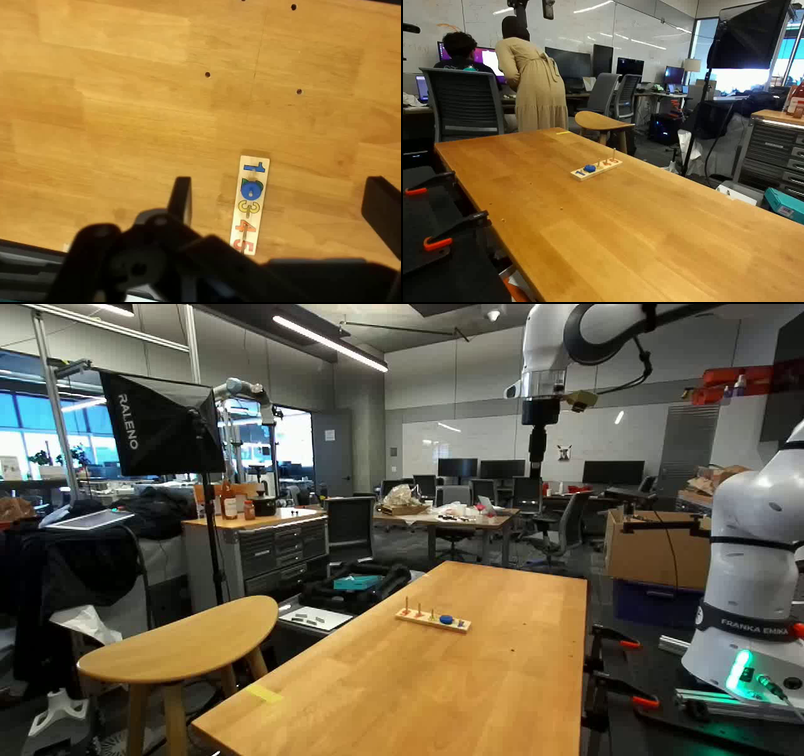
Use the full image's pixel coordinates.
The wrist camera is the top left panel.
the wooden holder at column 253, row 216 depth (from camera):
0.631 m
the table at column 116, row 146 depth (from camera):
0.644 m
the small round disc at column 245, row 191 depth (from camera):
0.614 m
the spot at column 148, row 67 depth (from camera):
0.577 m
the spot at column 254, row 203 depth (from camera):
0.621 m
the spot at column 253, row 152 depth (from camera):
0.589 m
